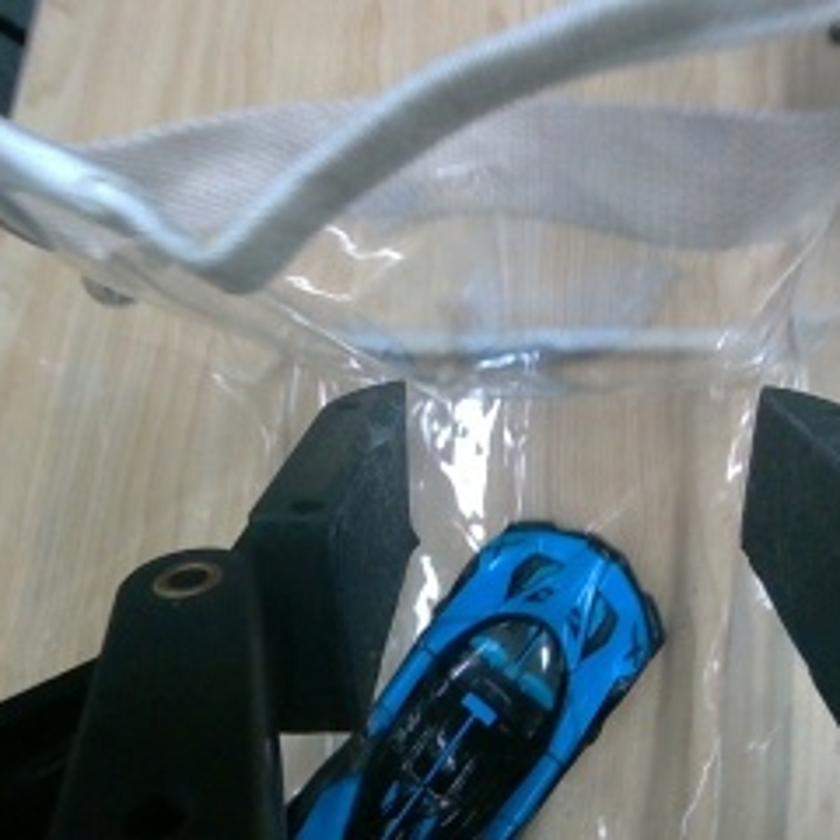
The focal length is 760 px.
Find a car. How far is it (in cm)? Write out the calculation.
Pixel: (505, 698)
Edges: (407, 659), (562, 773)
Size in pixels = √((562 − 407)² + (773 − 659)²) = 192 px
Actual size ≈ 6.2 cm
Depth = focal length × actual size / size in pixels = 760 × 6.2 / 192 = 24.5 cm
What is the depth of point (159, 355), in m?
0.34
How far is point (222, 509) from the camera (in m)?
0.31
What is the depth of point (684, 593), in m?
0.27
